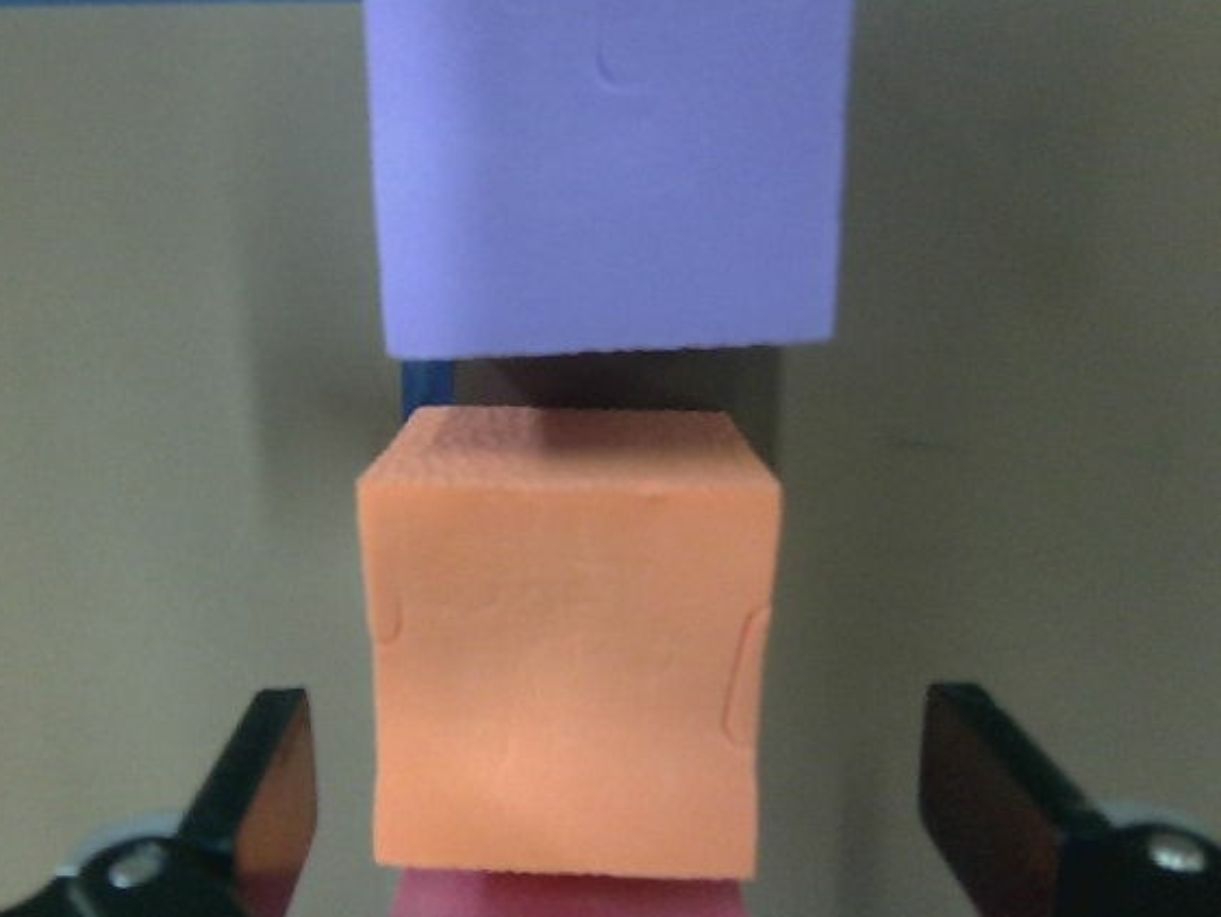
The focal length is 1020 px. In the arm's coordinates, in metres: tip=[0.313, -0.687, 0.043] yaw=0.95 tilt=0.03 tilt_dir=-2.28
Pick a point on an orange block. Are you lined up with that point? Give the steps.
Orange block: pixel (572, 566)
Going straight down, the gripper lands at: (617, 706)
Gap right in the picture: about -0.007 m
Gap up in the picture: about 0.027 m
Picture right, in the arm's axes = (cos(yaw), sin(yaw)) = (cos(0.95), sin(0.95)) = (0.582, 0.813)
Picture up, in the arm's axes = (-sin(yaw), cos(yaw)) = (-0.813, 0.582)
Move = gap right * picture right + gap up * picture up = -0.007 * (0.582, 0.813) + 0.027 * (-0.813, 0.582) = (-0.026, 0.010) m
Target = tip + move = (0.313, -0.687) + (-0.026, 0.010) = (0.287, -0.677) m
Length of the move = sqrt((-0.026)^2 + 0.010^2) = 0.028 m
Lined up (within 0.02 m)? 0.028 >= 0.02, so no
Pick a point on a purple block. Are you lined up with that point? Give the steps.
Purple block: pixel (609, 116)
Going straight down, the gripper lands at: (617, 706)
Gap right in the picture: about -0.001 m
Gap up in the picture: about 0.085 m
Picture right, in the arm's axes = (cos(yaw), sin(yaw)) = (cos(0.95), sin(0.95)) = (0.582, 0.813)
Picture up, in the arm's axes = (-sin(yaw), cos(yaw)) = (-0.813, 0.582)
Move = gap right * picture right + gap up * picture up = -0.001 * (0.582, 0.813) + 0.085 * (-0.813, 0.582) = (-0.070, 0.049) m
Target = tip + move = (0.313, -0.687) + (-0.070, 0.049) = (0.243, -0.638) m
Length of the move = sqrt((-0.070)^2 + 0.049^2) = 0.085 m
Lined up (within 0.02 m)? 0.085 >= 0.02, so no
